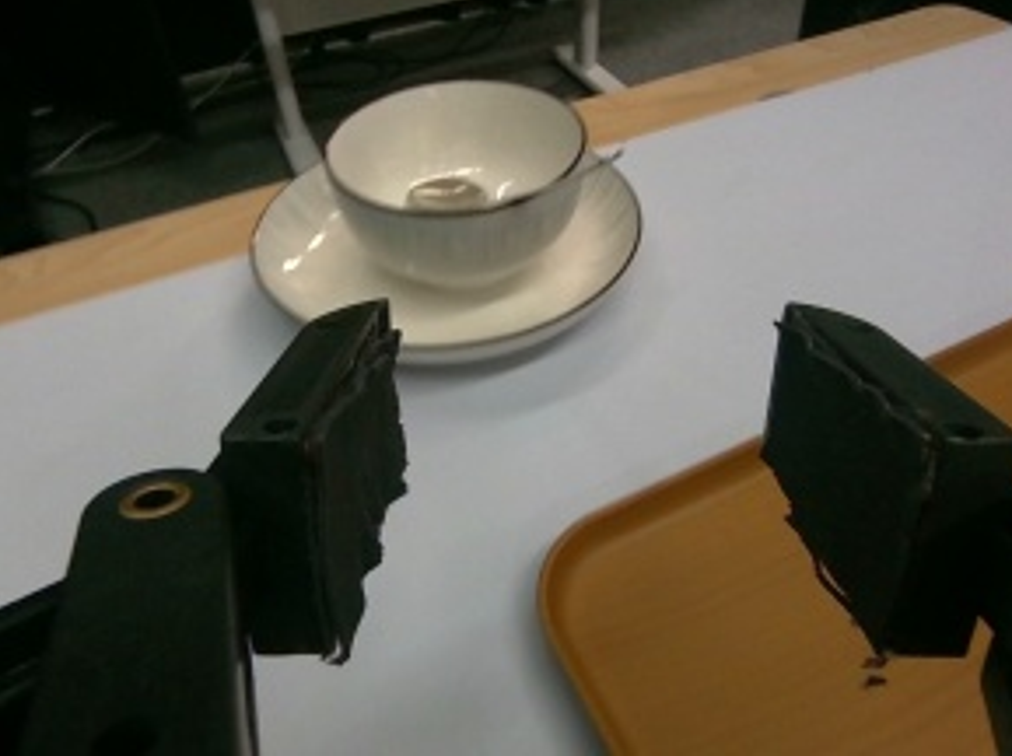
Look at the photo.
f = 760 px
Input: If the camera had to face away from the tray near (712,652), which way would it rotate, right or left?
A. right
B. left
Output: B
Input: Someone directly in front of the camera, looking back at it, wants to face the tray near (712,652). Should they turn left or right?
A. left
B. right
Output: A
